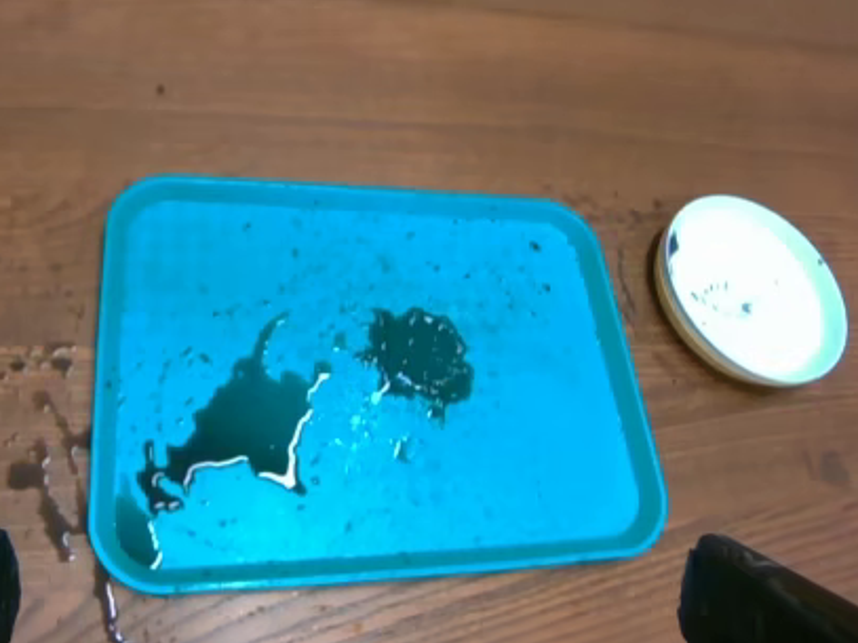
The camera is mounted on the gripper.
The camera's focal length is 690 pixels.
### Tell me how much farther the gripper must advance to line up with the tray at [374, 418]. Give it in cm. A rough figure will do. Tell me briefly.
Approx. 35 centimeters.

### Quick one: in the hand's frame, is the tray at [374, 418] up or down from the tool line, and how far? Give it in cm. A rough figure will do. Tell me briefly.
Move the gripper 21 centimeters down.

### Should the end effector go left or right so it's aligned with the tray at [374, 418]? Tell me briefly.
Right, as far as I can tell.

